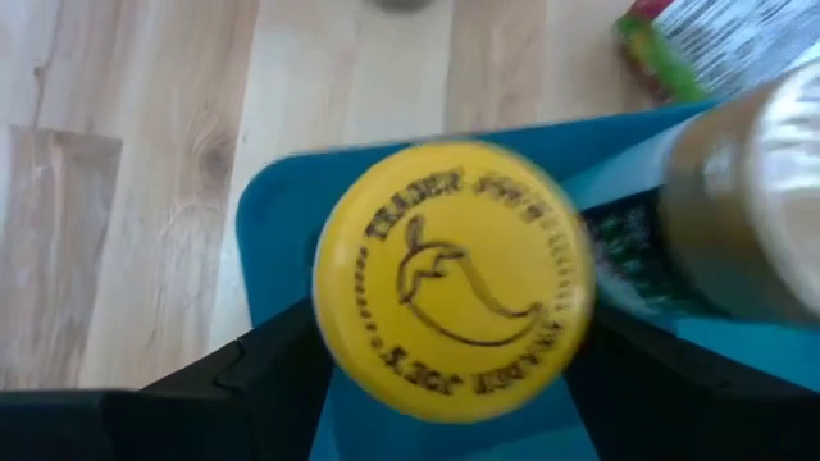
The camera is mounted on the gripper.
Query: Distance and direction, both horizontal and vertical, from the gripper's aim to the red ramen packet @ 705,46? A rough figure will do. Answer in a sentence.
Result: Lining up the fingers on the red ramen packet @ 705,46 means moving them 0.11 m right and 0.07 m up.
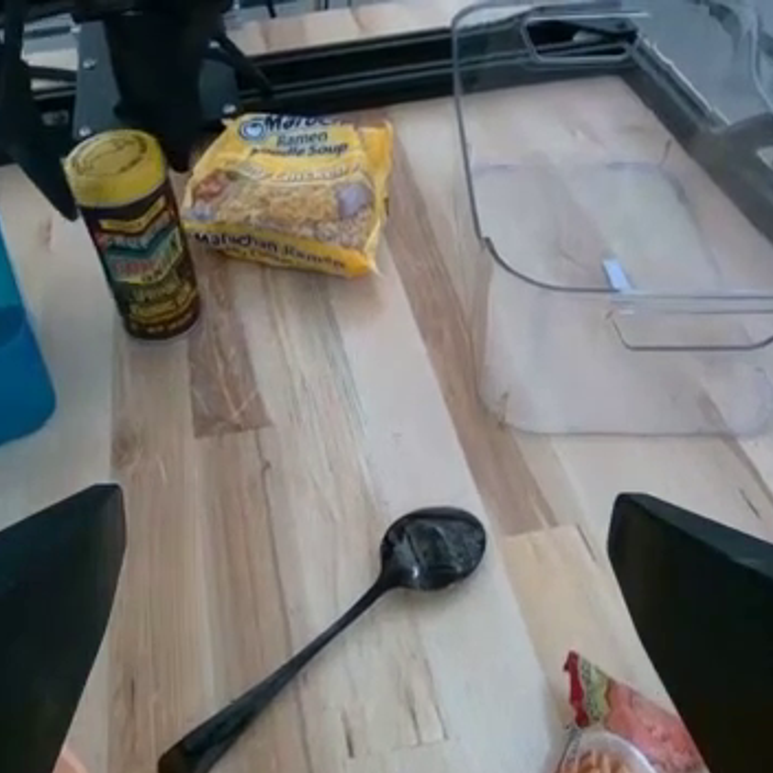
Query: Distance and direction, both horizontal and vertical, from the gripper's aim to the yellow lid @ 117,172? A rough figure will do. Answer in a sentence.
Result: Lining up the fingers on the yellow lid @ 117,172 means moving them 0.10 m left and 0.04 m up.
